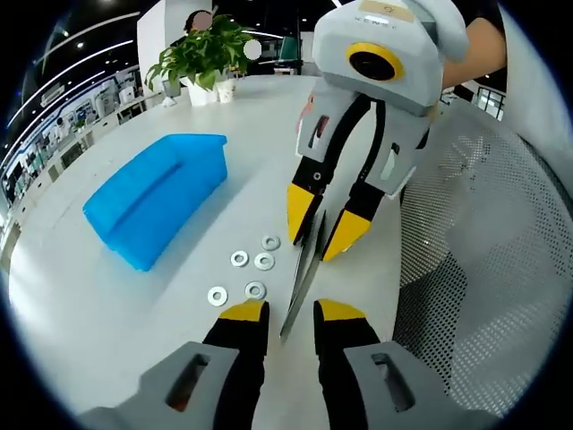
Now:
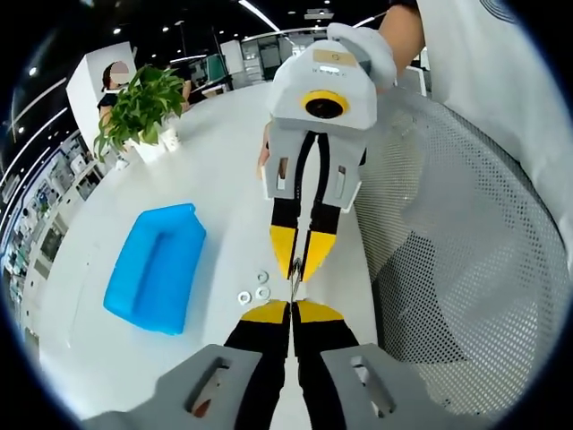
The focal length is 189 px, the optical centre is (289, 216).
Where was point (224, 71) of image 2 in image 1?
[297, 54]
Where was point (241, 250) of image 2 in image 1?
[258, 205]
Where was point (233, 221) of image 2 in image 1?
[261, 175]
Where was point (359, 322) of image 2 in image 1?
hidden
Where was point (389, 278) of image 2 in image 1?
[412, 298]
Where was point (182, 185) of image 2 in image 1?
[220, 131]
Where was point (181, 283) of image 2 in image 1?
[174, 213]
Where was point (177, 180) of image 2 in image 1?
[218, 126]
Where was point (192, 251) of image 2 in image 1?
[203, 186]
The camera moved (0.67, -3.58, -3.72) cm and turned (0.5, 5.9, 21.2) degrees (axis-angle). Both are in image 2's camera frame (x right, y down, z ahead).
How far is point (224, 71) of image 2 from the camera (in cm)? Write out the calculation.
In image 1: (297, 54)
Lens distortion: too large to triangulate
Depth by eye ~ 130.6 cm
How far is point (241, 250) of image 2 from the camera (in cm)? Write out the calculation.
In image 1: (258, 205)
Lens distortion: small
Without the rotation = (258, 205) rotated by (-0.5, -5.9, -21.2) degrees = (236, 222)
Disparity in y = 222 - 250 = -28 px
Pixels from centre = 222 - 216 = 6 px
Depth = (focal length * move down - pixels from centre * move ahead) / disparity = (189 * (-3.58) - 6 * (-3.72)) / (-28) = (-676.62 - (-22.32)) / (-28) = -654.3 / (-28) = 23.4 cm
